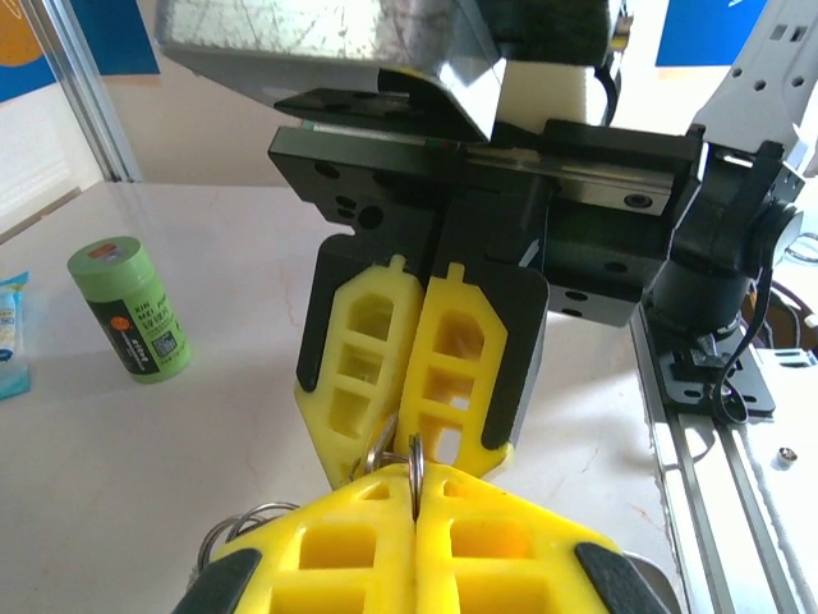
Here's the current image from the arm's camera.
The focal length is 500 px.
If the camera swivels sideways, in which direction, right or left, does the green cylinder at (115, 275) get centred before it is lost?

Left.

Which way should the blue packet at (15, 383) slide to reach the nearer side edge of the photo, left or right?

Left.

If you scatter-plot the objects' pixel coordinates on matplotlib's default y-up axes without inverting them, which of the green cylinder at (115, 275) or the blue packet at (15, 383) is plotted lower?

The green cylinder.

Say the blue packet at (15, 383) is blown leftward. Does it drift toward the middle or the edge of the image?

The edge.

